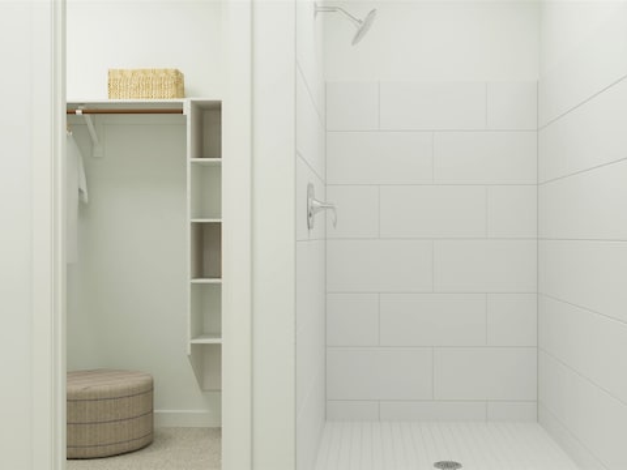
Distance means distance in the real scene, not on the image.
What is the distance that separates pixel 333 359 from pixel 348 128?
1.08 m

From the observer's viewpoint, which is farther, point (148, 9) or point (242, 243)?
point (148, 9)

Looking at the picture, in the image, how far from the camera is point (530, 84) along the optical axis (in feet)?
11.5

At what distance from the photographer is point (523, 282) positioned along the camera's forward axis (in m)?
3.49

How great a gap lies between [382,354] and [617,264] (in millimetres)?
1397

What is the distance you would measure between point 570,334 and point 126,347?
2357 mm

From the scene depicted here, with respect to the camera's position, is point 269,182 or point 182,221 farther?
point 182,221

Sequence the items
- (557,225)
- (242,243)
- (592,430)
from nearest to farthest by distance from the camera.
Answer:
(242,243)
(592,430)
(557,225)

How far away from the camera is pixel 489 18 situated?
11.6ft

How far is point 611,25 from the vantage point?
243 centimetres

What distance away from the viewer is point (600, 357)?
2572 millimetres

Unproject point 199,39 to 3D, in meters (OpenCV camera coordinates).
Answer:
(-0.61, -1.04, 4.07)

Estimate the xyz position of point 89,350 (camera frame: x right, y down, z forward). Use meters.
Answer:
(-1.20, 0.62, 4.14)

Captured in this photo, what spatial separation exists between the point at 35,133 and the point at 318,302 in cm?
146

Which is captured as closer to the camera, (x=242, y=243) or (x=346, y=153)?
(x=242, y=243)

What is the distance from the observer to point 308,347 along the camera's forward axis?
8.64 feet

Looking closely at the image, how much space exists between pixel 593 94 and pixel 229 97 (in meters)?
1.34

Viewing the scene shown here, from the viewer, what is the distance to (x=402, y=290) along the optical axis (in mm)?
3525

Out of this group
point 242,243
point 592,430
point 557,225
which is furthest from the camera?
point 557,225

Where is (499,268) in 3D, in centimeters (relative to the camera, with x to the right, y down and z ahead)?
(87, 15, 350)

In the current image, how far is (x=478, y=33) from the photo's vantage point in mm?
3538

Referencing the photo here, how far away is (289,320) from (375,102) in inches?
67.5

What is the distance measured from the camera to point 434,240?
138 inches
